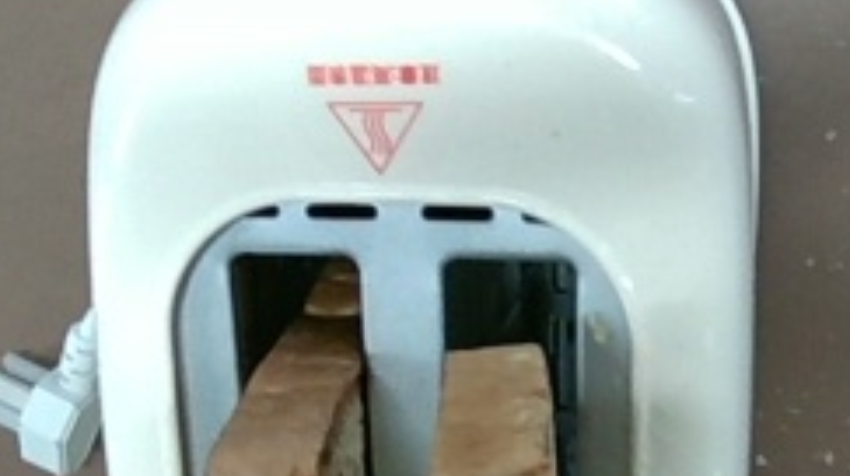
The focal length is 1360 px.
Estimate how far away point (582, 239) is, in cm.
24.9
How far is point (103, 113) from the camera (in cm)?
25.0
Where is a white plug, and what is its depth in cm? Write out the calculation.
Location: (50, 404)
Edges: (34, 360), (89, 458)
Span in pixels = √((89 - 34)² + (458 - 360)²) = 112 px
Real span ≈ 3.5 cm
Depth = focal length · real span / span in pixels = 1360 · 3.5 / 112 = 42.5 cm
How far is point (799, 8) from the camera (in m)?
0.385
